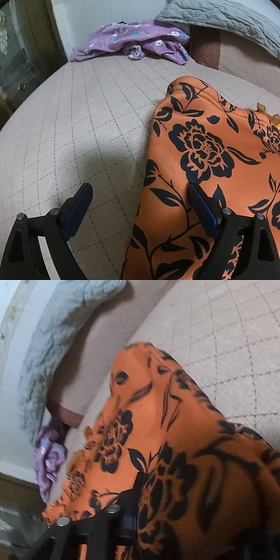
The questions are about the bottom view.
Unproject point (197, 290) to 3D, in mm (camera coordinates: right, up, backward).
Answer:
(89, 227, -217)

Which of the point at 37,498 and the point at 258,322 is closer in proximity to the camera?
the point at 258,322

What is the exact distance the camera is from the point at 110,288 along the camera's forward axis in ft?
1.134

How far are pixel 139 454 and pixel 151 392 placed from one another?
0.167 ft

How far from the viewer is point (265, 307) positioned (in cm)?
9.8

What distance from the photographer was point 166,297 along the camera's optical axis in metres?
0.351

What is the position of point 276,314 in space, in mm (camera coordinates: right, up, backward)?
(109, 93, -87)

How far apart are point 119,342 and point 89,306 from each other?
148mm

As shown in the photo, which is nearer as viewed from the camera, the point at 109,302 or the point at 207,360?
the point at 207,360

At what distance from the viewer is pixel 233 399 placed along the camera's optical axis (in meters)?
0.108

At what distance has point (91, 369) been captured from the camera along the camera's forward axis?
499 millimetres

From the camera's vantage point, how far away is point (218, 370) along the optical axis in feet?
0.421

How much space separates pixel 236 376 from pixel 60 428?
2.270 ft

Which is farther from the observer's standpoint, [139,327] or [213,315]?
[139,327]

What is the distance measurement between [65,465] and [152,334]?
20.02 inches

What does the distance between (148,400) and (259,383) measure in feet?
0.289

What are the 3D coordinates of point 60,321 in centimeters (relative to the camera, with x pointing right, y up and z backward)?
(-22.6, 26.8, -36.9)

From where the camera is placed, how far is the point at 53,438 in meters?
0.595

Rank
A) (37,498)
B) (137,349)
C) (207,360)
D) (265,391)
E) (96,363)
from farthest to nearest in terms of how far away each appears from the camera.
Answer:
(37,498), (96,363), (137,349), (207,360), (265,391)

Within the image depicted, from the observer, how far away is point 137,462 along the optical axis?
133mm

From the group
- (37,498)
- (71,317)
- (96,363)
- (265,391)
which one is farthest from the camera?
(37,498)

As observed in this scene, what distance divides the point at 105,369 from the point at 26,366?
273mm

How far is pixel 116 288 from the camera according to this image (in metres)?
0.349
